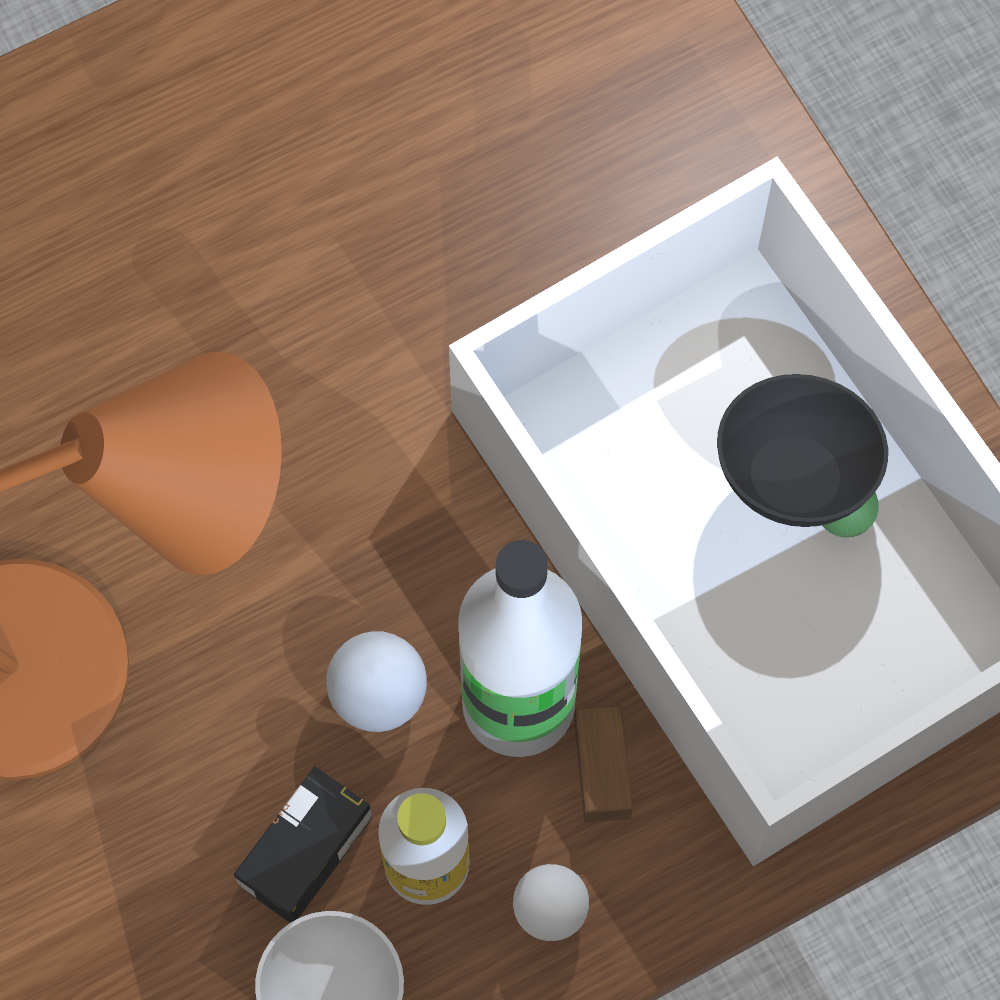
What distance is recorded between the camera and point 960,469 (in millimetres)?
1906

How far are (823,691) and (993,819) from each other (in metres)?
0.985

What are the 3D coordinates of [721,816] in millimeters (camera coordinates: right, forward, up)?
(147, 1910, -210)

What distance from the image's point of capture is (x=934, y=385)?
74.25 inches

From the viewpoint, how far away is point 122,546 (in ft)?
6.483

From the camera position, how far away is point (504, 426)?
1.877m

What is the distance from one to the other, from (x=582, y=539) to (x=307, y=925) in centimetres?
30.8

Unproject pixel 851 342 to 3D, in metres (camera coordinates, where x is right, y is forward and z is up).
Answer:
(0.240, 1.969, 0.108)

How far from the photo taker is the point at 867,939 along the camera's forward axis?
282.7 centimetres

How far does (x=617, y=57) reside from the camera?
209.9cm

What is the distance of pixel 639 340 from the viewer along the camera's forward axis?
2.023 m

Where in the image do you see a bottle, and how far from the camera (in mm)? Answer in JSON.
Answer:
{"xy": [424, 845], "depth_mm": 1789}

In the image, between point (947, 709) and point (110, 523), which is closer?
point (947, 709)

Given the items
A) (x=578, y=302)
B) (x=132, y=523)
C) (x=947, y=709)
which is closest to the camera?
(x=132, y=523)

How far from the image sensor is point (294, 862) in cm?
186.2

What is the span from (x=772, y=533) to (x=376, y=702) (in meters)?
0.305

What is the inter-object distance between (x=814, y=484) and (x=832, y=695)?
0.143 m

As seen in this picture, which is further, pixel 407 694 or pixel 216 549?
pixel 407 694
